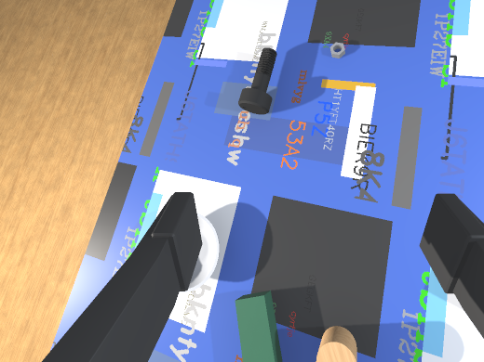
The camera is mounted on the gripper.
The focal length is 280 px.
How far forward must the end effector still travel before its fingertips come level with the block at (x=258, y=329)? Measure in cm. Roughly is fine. approximately 8 centimeters
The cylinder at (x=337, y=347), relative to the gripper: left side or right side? right
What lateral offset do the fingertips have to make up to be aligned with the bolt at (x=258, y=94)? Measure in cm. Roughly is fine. 4 centimeters left
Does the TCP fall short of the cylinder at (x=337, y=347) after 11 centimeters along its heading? no
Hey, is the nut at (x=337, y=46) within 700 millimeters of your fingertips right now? yes
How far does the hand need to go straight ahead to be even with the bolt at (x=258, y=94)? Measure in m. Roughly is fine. approximately 0.24 meters
